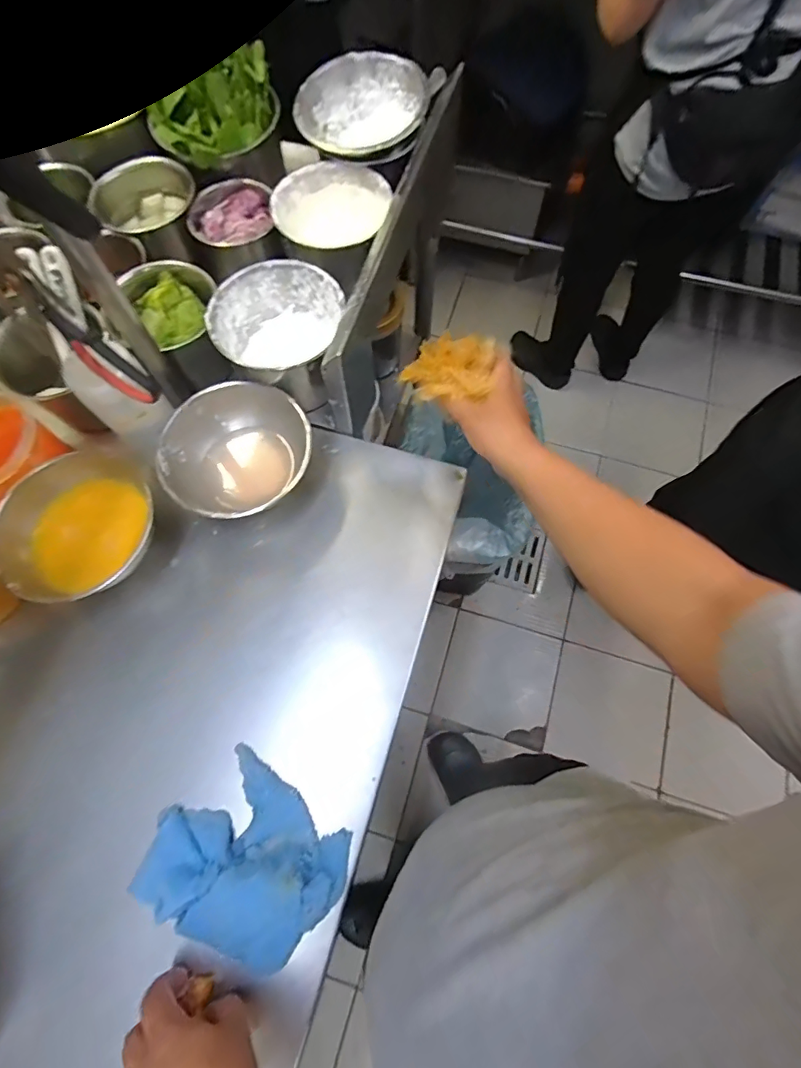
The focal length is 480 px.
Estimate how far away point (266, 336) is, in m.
0.568
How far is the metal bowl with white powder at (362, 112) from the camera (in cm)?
67.9
